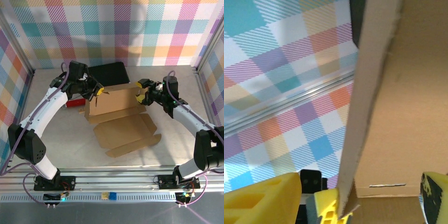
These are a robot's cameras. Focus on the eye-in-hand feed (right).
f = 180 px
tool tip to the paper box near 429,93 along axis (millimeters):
81
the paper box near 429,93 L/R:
right
